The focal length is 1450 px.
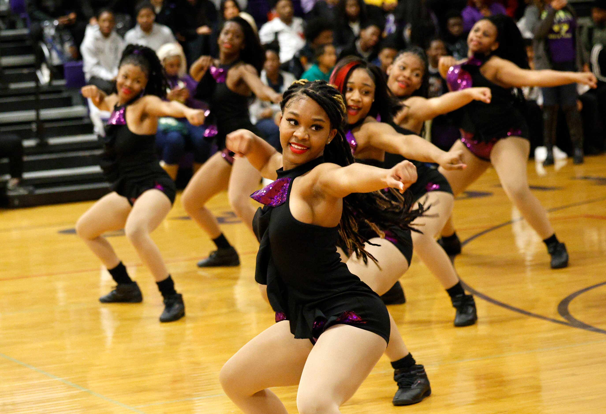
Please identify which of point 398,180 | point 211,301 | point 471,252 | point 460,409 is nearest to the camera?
point 398,180

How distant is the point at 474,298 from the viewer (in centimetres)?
892

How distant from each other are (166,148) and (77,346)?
9.71 metres

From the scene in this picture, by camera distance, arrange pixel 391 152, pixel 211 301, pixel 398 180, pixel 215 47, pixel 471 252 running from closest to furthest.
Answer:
pixel 398 180
pixel 391 152
pixel 211 301
pixel 471 252
pixel 215 47

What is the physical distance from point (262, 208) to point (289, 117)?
14.0 inches

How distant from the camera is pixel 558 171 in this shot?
18.0 metres

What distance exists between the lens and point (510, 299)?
875 cm

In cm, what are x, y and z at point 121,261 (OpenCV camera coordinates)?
(-123, 37, 988)

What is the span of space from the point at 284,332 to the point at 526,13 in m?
16.3

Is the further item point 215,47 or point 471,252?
point 215,47

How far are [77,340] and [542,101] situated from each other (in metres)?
11.9

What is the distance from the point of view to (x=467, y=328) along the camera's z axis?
7.87 meters

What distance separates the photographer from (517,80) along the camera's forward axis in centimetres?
961

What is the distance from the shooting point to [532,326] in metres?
7.74

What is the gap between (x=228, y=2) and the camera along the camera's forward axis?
755 inches

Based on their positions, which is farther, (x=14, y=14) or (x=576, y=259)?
(x=14, y=14)

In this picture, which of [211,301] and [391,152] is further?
[211,301]

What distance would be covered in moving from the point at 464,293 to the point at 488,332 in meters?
0.41

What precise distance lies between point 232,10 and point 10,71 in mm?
3984

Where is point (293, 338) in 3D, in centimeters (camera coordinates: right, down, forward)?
(-3, 43, 477)

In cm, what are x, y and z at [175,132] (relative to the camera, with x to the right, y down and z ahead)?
(-155, -91, 1765)

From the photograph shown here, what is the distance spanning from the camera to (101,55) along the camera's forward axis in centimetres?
1888

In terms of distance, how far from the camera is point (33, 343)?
8.09 m
